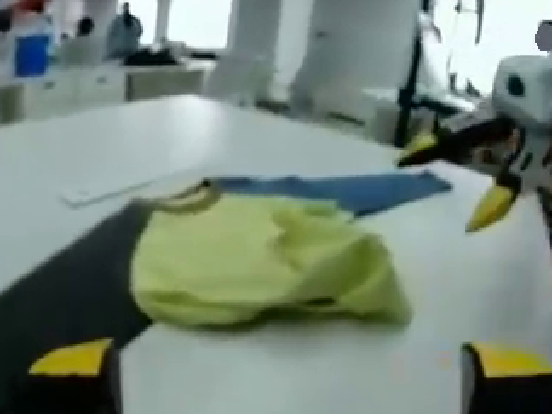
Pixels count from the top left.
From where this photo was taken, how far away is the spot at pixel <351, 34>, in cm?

approximately 454.2cm

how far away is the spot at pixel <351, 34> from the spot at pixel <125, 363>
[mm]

approximately 5113mm

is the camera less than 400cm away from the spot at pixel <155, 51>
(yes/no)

yes

